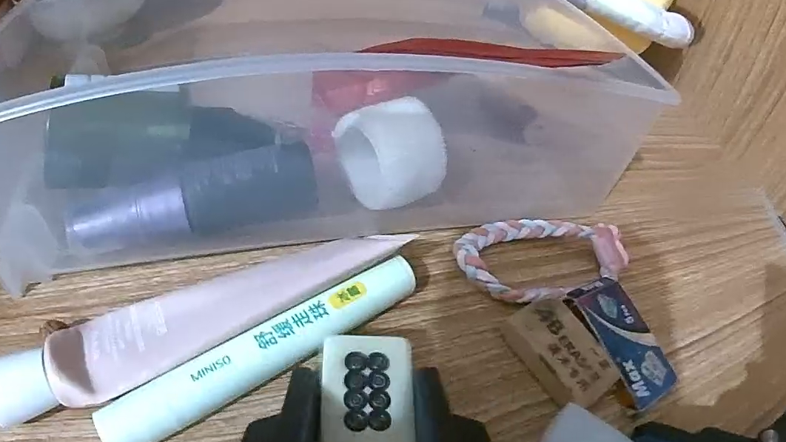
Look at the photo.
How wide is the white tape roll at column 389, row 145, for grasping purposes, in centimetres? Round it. 3 centimetres
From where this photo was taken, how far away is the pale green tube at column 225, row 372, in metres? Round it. 0.12 metres
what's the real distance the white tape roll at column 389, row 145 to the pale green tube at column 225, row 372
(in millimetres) 81 millimetres
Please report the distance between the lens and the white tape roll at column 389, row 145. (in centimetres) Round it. 13 centimetres
